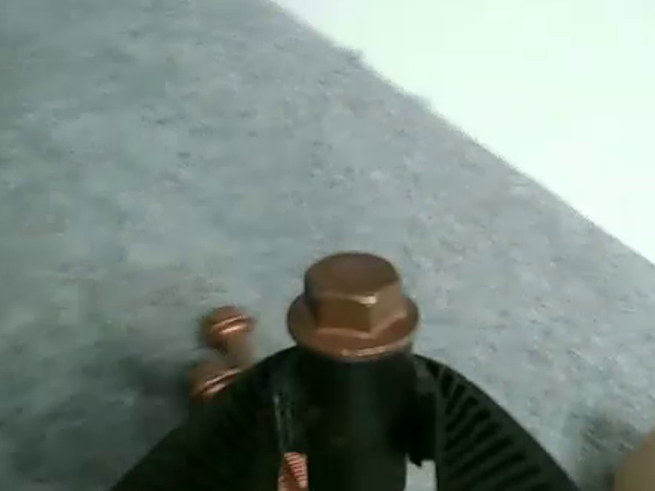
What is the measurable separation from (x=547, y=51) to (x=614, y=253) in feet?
0.45

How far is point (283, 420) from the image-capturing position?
106 millimetres

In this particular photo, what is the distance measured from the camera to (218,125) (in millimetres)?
361

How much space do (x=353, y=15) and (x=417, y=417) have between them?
0.41 m

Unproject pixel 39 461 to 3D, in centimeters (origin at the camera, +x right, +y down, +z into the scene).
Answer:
(-8.3, 6.3, 20.6)

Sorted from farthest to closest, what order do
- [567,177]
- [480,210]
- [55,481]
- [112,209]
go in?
[567,177] → [480,210] → [112,209] → [55,481]

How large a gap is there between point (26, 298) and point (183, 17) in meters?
0.25

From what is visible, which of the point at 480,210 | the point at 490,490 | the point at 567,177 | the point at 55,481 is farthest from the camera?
the point at 567,177

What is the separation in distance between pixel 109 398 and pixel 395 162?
0.23 meters

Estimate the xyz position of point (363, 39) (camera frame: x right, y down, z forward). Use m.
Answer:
(0.026, -0.147, 0.478)

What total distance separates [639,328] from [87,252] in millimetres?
293

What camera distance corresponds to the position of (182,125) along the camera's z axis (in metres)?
0.35

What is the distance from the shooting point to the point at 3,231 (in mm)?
261

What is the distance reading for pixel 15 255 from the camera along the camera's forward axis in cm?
25.5

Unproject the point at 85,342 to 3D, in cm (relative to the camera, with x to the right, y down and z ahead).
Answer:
(-8.1, 3.3, 23.9)

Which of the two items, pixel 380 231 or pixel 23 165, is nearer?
pixel 23 165

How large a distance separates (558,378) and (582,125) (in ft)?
0.62

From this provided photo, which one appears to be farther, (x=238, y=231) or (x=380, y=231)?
(x=380, y=231)

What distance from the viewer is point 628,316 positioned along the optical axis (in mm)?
377

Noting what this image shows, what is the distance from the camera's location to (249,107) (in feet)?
1.26

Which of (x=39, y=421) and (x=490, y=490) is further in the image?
(x=39, y=421)

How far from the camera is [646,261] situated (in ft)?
1.42

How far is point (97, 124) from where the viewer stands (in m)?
0.33
